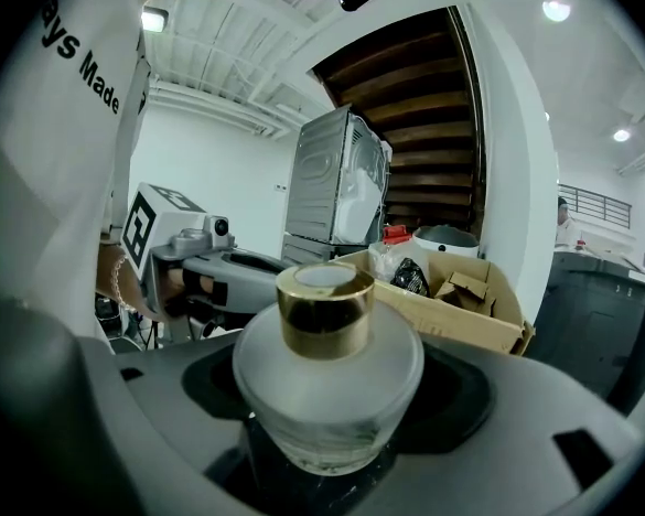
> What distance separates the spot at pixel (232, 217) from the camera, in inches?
~86.8 in.
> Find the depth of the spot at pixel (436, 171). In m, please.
~1.462 m.
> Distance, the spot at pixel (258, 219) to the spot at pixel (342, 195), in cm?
~194.5 cm.
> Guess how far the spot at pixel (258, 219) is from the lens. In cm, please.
~246.7 cm.
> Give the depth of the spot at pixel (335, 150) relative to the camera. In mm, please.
~842 mm.
